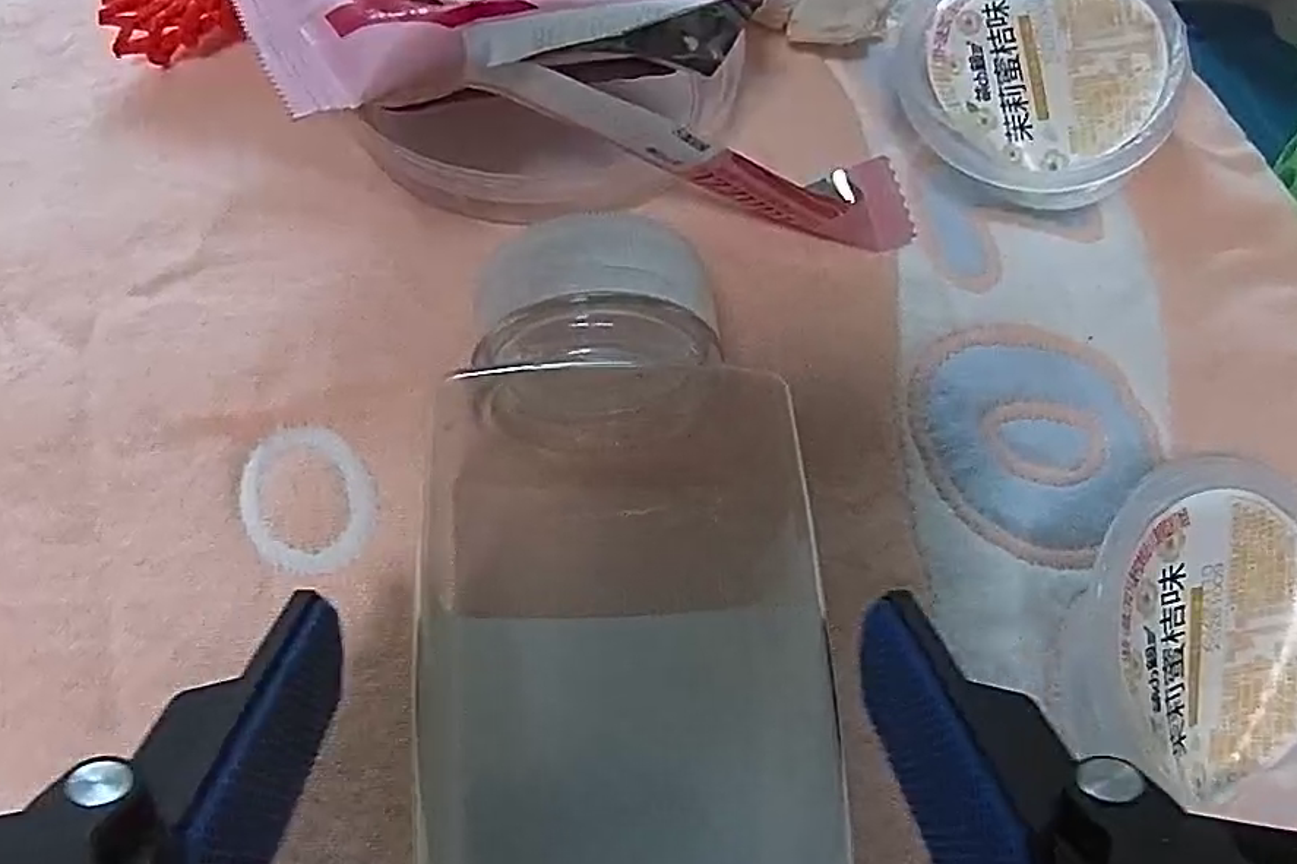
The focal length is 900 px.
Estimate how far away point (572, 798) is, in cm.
9.4
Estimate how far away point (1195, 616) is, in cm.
12.5
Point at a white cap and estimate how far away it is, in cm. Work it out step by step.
Location: (607, 253)
Endpoints: (479, 274), (705, 272)
Size in pixels = sqrt((705 - 479)^2 + (274 - 272)^2) = 226 px
Real size: about 3.5 cm
Distance from the camera = focal length * real size / size in pixels = 900 * 3.5 / 226 = 13.9 cm
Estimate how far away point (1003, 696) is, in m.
0.086
